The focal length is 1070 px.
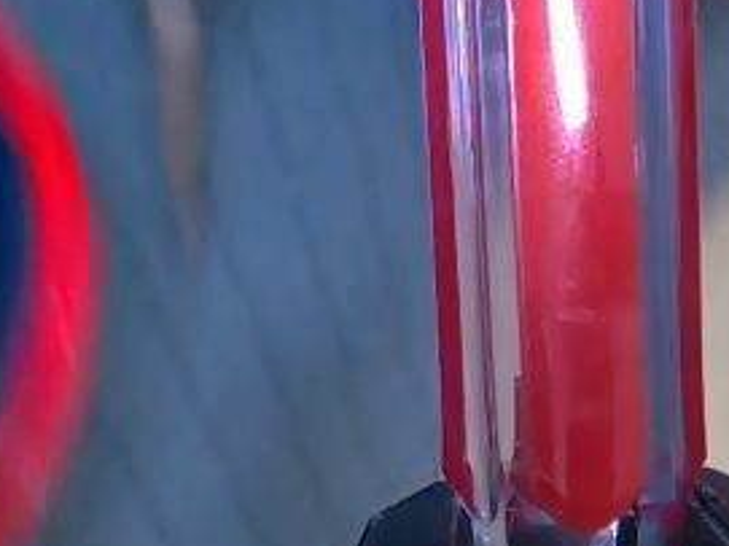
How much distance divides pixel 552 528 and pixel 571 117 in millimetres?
35

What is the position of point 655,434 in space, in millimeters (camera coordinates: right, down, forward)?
(25, 14, 89)

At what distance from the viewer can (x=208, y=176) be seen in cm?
29.3

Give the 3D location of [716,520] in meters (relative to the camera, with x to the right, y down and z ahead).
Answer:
(0.029, 0.021, 0.085)

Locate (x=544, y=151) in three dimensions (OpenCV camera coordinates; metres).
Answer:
(0.015, -0.010, 0.090)

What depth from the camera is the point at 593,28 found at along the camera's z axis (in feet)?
0.293

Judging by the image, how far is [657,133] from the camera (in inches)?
3.57

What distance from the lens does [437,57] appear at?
98 mm

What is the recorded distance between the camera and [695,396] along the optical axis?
0.304 feet

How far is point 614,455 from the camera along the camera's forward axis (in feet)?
0.290

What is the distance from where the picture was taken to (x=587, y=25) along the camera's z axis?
0.089 m

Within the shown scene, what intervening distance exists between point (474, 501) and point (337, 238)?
0.816 feet

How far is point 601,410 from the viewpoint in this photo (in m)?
0.088

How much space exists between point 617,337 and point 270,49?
0.731 ft

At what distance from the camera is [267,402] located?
1.102 ft

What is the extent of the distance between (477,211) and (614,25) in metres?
0.019
